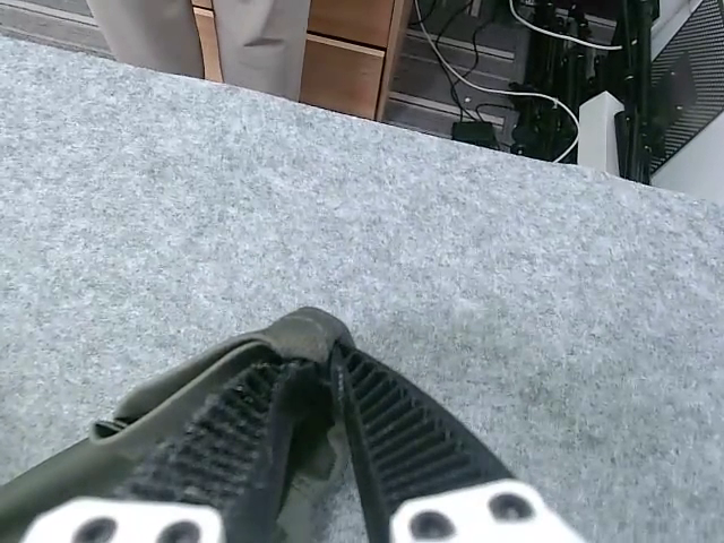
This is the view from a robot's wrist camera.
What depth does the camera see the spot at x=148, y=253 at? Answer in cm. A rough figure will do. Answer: Approximately 27 cm
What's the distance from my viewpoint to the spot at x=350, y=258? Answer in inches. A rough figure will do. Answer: Approximately 11 in
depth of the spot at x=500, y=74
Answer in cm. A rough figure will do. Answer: Approximately 120 cm
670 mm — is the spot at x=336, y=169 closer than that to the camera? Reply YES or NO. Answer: YES
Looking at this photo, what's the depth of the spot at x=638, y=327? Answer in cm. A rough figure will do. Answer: Approximately 26 cm
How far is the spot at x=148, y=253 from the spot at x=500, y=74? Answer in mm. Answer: Approximately 1122 mm
